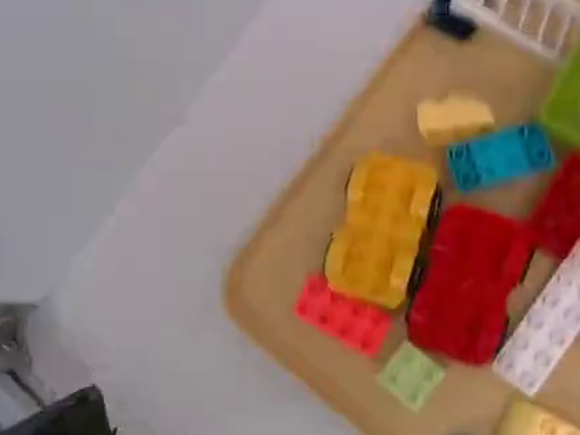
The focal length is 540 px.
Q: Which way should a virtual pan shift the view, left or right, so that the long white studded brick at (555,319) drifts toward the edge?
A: left
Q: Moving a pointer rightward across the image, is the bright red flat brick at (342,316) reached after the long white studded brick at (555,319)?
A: no
